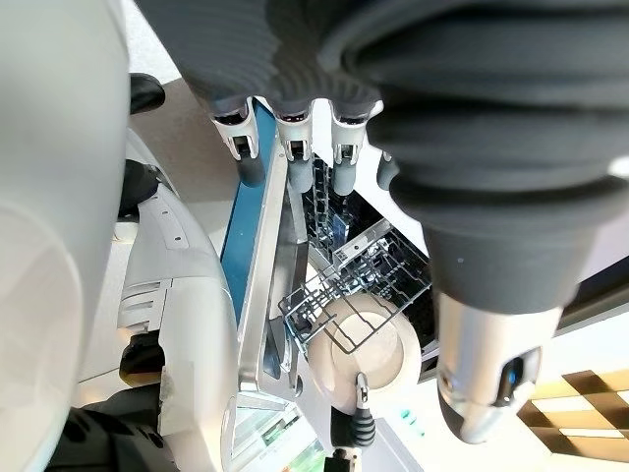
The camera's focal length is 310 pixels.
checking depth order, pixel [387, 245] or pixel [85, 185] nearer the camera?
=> Pixel [85, 185].
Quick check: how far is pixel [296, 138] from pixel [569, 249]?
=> 0.126m.
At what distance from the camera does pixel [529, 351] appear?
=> 0.095m.
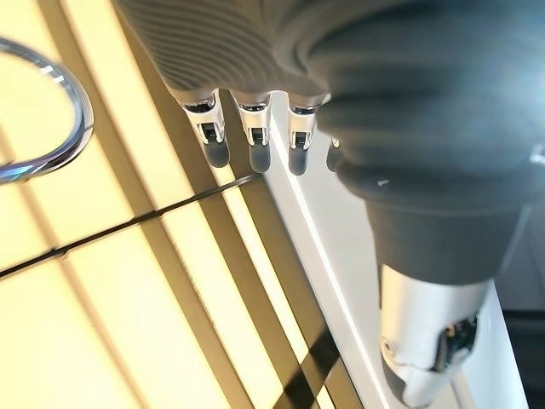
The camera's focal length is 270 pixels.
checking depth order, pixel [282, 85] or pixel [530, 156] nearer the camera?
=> Pixel [530, 156].
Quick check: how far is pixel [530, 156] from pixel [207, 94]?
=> 0.103m.
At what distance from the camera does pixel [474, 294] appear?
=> 0.060m.
